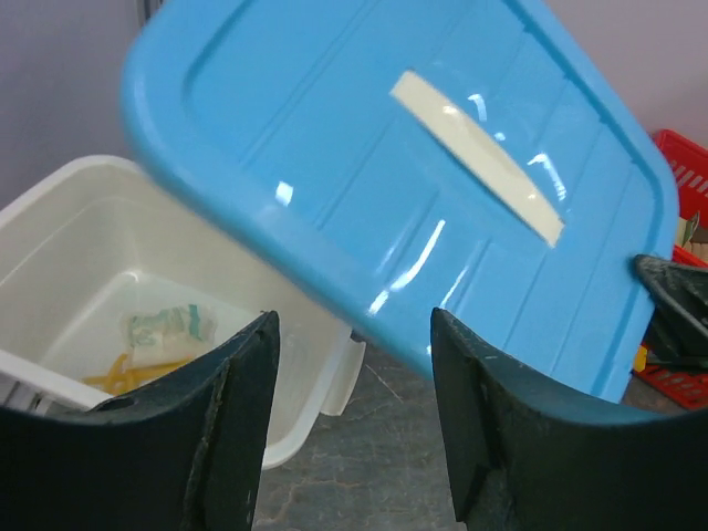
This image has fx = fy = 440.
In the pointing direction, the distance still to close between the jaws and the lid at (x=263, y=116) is 9.4cm.
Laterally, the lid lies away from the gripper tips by 4.1cm left.
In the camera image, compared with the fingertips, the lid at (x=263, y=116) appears higher.
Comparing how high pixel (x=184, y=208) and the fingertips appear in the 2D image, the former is higher.
